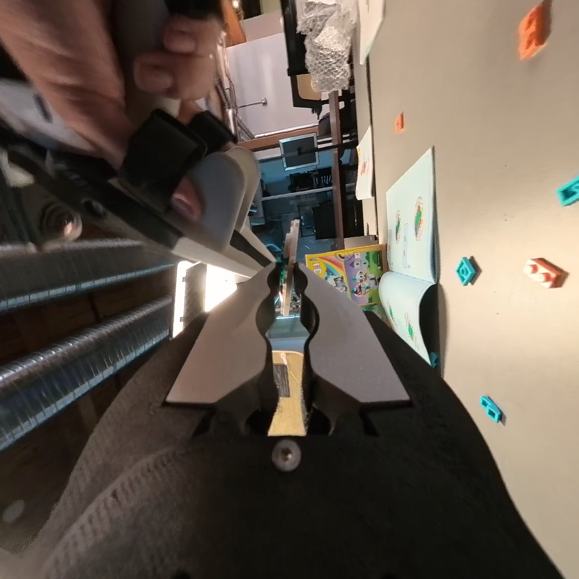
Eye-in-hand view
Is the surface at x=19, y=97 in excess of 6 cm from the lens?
Yes.
